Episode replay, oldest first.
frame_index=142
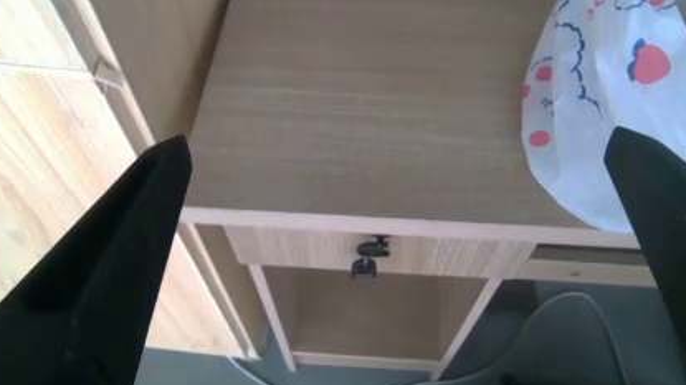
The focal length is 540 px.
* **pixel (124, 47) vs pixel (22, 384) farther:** pixel (124, 47)
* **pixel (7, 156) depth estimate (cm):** 49.2
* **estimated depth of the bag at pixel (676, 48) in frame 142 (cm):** 36.0
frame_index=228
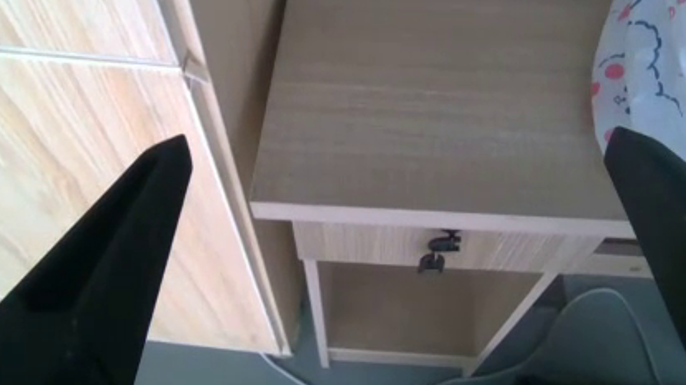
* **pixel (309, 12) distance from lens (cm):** 57.8
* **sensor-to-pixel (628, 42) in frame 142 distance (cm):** 37.5
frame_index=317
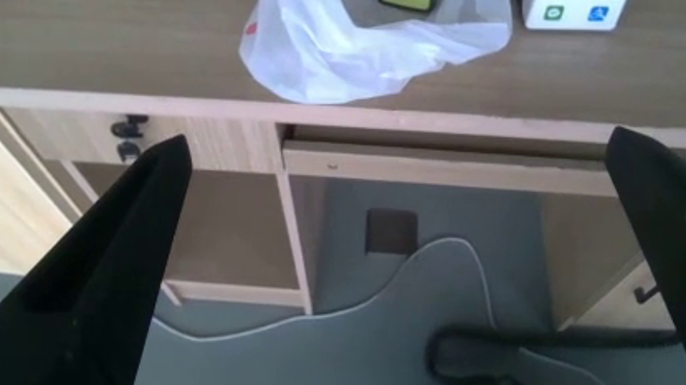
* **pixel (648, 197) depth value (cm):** 11.1
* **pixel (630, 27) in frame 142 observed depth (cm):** 37.3
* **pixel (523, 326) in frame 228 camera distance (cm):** 113.3
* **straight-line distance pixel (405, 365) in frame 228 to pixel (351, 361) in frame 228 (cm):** 10.8
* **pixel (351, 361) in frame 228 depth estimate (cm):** 109.6
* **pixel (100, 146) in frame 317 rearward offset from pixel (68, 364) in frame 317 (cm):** 54.1
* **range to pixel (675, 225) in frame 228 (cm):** 10.3
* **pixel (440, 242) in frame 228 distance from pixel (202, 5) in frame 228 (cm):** 27.6
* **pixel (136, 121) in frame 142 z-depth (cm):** 45.0
